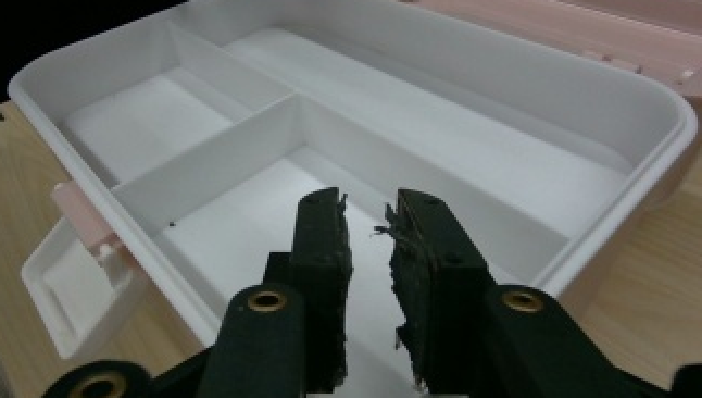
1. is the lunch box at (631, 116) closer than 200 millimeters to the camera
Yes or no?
yes
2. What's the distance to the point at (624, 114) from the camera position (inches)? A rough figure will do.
6 inches
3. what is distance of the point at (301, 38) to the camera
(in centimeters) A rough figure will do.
26 centimeters
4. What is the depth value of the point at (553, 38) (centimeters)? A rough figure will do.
28 centimeters
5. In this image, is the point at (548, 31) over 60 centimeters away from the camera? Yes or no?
no
